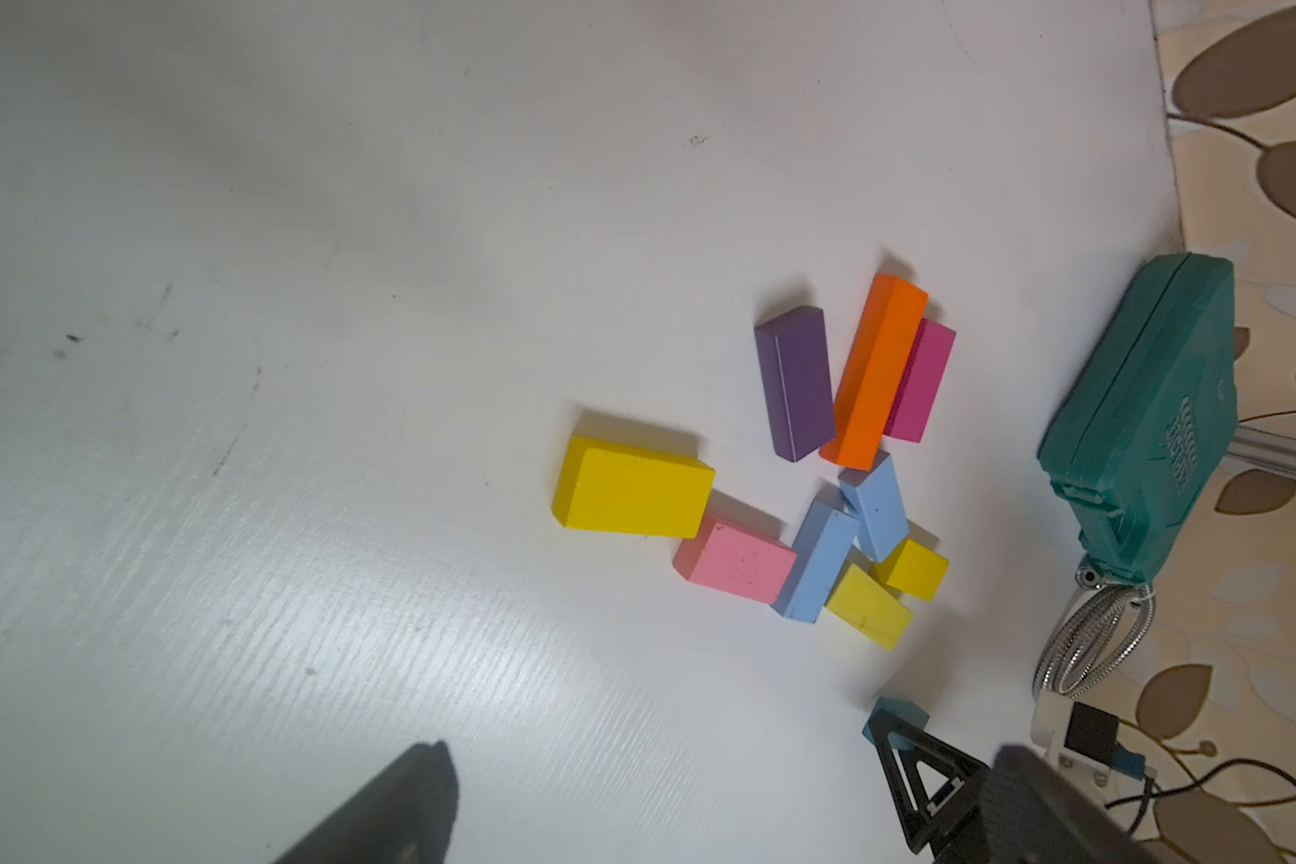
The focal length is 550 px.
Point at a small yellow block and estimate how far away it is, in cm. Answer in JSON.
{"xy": [632, 491], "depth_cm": 21.0}
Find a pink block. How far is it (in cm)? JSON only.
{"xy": [934, 340], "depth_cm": 28.8}
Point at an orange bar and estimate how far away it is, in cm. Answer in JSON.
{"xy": [891, 319], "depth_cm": 26.6}
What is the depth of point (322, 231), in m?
0.147
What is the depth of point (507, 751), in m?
0.231
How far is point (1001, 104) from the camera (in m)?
0.286
